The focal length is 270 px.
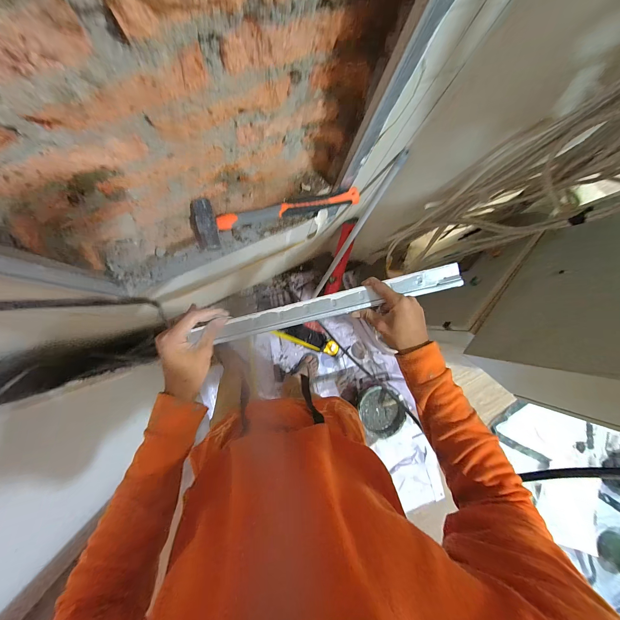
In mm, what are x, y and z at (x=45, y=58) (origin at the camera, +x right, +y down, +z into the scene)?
(-231, -219, 234)

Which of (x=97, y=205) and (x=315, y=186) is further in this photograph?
(x=315, y=186)

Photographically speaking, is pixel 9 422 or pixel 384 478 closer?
pixel 384 478

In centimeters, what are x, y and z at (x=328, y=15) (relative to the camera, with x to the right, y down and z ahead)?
(2.1, -34.6, 31.5)

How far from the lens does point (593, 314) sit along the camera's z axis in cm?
53.7

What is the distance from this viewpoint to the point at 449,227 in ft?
4.123

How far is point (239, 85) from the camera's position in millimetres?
350

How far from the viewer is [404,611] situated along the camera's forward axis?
16.5 centimetres

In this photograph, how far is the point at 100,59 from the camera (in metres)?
0.254

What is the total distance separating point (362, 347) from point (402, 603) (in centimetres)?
130.0

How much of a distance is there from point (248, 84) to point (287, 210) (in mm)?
252

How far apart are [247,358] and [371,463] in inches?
41.89

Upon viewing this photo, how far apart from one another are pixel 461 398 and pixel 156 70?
22.20 inches

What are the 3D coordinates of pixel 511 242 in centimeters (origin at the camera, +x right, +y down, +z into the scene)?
(60.5, -20.4, 80.8)

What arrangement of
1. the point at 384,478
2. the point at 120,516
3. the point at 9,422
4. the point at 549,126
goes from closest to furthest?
the point at 120,516 → the point at 384,478 → the point at 549,126 → the point at 9,422

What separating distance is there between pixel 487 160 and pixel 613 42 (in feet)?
0.739

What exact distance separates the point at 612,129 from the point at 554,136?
0.077 meters

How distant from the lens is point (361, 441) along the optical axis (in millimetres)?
478

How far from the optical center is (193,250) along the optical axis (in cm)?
57.6

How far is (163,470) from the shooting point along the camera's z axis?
33.8 cm

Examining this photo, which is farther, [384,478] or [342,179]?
[342,179]

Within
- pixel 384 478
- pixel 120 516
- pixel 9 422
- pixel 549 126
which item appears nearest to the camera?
pixel 120 516

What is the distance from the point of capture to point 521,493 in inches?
13.93
